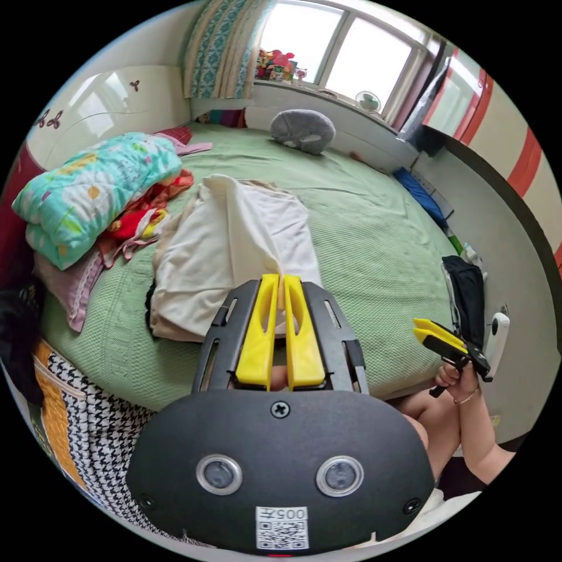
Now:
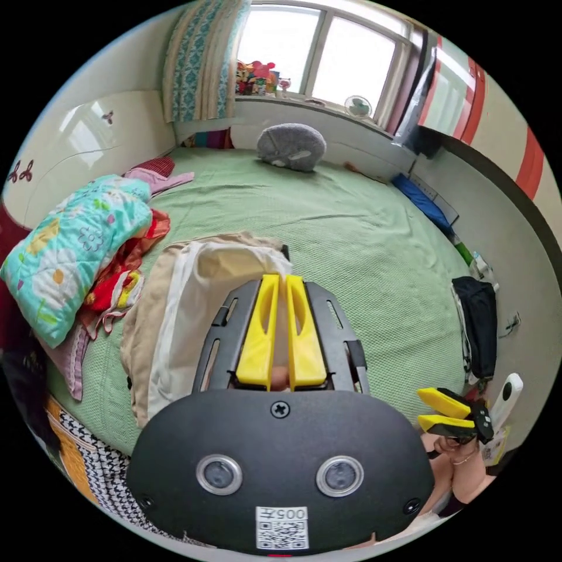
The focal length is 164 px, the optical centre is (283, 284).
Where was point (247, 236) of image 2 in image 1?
[272, 185]
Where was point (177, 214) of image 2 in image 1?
[199, 173]
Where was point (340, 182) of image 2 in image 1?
[345, 167]
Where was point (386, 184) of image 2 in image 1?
[387, 175]
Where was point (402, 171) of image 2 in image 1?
[404, 165]
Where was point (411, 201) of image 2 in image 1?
[410, 192]
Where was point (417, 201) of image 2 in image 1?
[415, 193]
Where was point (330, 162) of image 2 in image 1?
[337, 149]
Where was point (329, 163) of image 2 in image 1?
[336, 150]
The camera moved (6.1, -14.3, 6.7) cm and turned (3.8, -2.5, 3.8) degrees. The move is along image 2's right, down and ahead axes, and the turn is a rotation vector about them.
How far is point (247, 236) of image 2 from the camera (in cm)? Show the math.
In image 1: (272, 185)
Lens distortion: too large to triangulate
Depth ≈ 39.5 cm
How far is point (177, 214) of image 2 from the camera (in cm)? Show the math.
In image 1: (199, 173)
Lens distortion: too large to triangulate
Depth ≈ 56.8 cm
